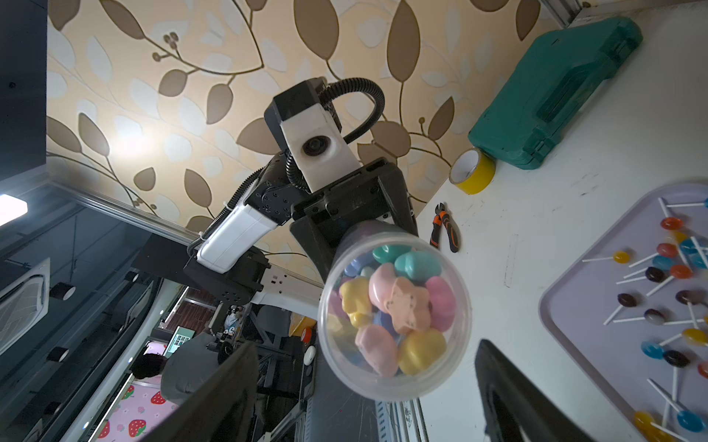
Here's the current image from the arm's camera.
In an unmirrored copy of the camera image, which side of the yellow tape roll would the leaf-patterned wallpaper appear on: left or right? Left.
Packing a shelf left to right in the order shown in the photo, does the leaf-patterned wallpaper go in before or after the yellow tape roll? Before.
